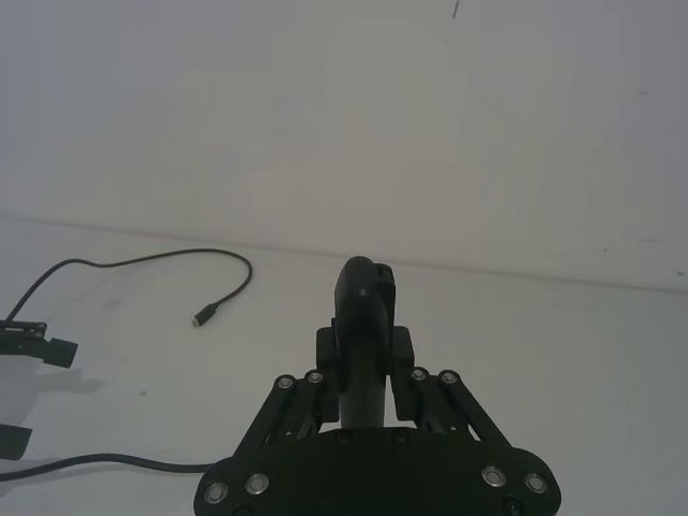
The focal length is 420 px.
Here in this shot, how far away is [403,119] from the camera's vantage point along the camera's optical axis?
55.1cm

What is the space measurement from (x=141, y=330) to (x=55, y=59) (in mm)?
433

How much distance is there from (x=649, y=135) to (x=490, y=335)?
0.31 m

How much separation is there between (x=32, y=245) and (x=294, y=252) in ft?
1.33

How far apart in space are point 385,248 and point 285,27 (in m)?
0.33

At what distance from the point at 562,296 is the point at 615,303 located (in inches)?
2.61

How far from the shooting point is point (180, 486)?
0.31 metres

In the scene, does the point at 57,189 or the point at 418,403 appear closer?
the point at 418,403

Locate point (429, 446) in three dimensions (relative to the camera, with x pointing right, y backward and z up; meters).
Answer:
(0.021, -0.108, -0.049)

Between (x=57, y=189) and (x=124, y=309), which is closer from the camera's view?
(x=124, y=309)

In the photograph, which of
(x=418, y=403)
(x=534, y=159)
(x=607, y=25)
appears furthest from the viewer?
(x=534, y=159)

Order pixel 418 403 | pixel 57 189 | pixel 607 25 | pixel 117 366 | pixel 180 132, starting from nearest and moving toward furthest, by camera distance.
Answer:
pixel 418 403 < pixel 117 366 < pixel 607 25 < pixel 180 132 < pixel 57 189

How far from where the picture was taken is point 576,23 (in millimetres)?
469

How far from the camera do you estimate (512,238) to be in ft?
1.97

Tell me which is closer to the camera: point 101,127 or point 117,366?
point 117,366

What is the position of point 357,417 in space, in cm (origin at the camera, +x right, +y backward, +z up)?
(0.4, -15.5, -5.9)

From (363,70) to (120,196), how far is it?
1.472ft

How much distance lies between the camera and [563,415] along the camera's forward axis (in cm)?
38.3

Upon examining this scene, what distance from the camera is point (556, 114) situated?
1.688 feet

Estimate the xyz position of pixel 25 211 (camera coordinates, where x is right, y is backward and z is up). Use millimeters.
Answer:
(-576, -750, 84)

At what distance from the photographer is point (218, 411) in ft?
1.23

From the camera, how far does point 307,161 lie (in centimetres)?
60.4

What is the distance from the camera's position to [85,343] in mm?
449
